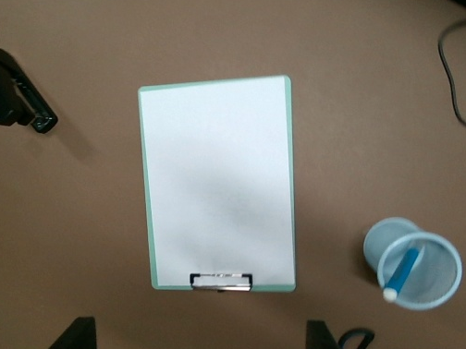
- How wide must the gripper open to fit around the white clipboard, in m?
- 0.221 m
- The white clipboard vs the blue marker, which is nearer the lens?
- The blue marker
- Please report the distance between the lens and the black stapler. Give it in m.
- 0.508 m
